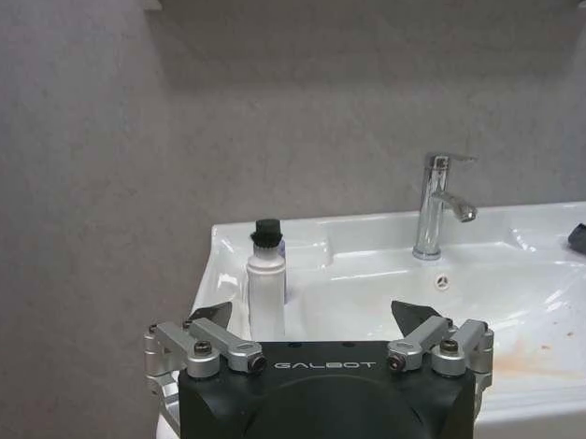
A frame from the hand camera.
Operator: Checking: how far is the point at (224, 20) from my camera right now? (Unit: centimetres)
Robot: I'd say 60.8 centimetres.
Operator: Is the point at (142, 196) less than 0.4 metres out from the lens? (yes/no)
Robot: No.
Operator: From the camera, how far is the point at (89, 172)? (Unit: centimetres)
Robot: I'd say 64.8 centimetres.
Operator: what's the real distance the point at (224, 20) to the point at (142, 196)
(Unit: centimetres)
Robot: Roughly 33.5 centimetres in a straight line.
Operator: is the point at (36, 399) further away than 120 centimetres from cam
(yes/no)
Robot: No.
